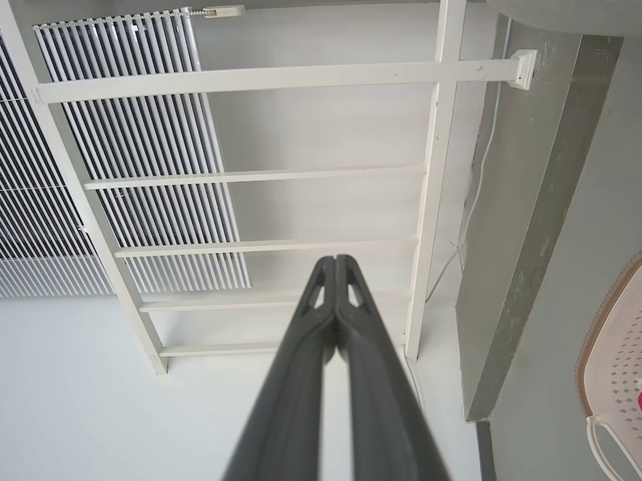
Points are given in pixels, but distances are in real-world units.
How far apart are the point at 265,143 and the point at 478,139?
0.610 metres

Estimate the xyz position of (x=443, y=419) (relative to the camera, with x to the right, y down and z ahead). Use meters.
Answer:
(0.396, 0.584, 1.053)

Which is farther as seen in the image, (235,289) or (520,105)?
(235,289)

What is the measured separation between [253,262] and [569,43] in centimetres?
98.8

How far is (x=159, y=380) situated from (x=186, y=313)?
0.244 meters

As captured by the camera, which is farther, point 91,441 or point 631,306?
point 91,441

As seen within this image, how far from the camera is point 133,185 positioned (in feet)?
2.594

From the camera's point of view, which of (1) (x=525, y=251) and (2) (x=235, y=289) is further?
(2) (x=235, y=289)

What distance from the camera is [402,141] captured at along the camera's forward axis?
0.969 metres

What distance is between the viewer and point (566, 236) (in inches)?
26.05

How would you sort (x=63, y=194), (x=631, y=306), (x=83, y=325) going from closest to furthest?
(x=631, y=306) → (x=63, y=194) → (x=83, y=325)

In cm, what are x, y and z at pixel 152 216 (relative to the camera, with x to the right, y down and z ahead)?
(-43.5, -6.3, 85.1)

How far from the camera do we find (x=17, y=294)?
1.236 m

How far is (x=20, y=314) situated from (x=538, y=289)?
5.620 feet

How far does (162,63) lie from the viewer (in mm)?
812

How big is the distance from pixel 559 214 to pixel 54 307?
5.304 feet

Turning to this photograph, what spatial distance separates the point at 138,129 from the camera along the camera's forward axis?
29.91 inches

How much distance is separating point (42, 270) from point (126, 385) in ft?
1.704

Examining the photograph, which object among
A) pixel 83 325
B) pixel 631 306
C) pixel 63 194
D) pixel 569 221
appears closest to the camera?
pixel 631 306

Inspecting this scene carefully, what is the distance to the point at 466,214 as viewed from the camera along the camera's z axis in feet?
3.378

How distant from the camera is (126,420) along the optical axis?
1.081m

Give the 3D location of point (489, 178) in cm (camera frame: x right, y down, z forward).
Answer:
(43.7, -16.0, 84.0)

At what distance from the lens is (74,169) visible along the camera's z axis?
2.432ft
